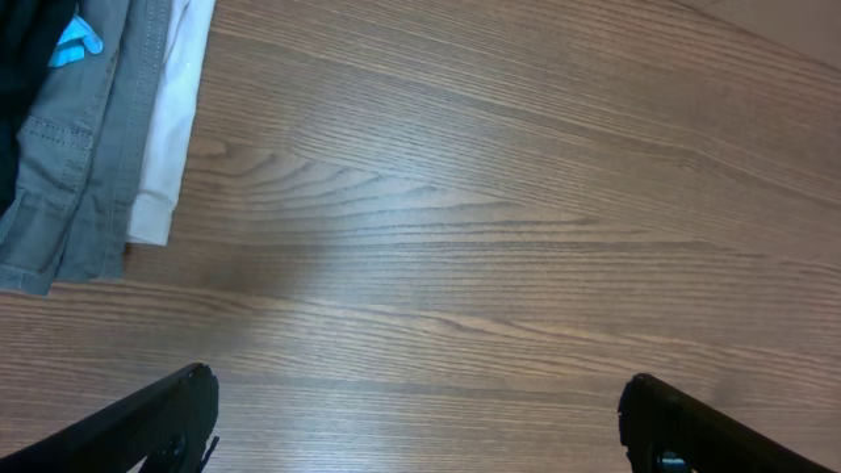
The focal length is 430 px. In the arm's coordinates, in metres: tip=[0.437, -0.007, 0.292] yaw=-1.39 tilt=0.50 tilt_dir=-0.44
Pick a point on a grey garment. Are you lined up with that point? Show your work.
Grey garment: at (86, 126)
Going straight down, the gripper lands at: (317, 256)
Offset right in the picture ≈ -0.153 m
Offset up in the picture ≈ 0.093 m
Picture right, in the arm's axes = (cos(yaw), sin(yaw)) = (cos(-1.39), sin(-1.39)) = (0.180, -0.984)
Picture up, in the arm's axes = (-sin(yaw), cos(yaw)) = (0.984, 0.180)
Move = offset right * picture right + offset up * picture up = -0.153 * (0.180, -0.984) + 0.093 * (0.984, 0.180) = (0.064, 0.167) m
New position = tip + move = (0.437, -0.007) + (0.064, 0.167) = (0.501, 0.160) m
Distance to move = sqrt(0.064^2 + 0.167^2) = 0.179 m
Lined up (within 0.02 m)? 0.179 >= 0.02, so no
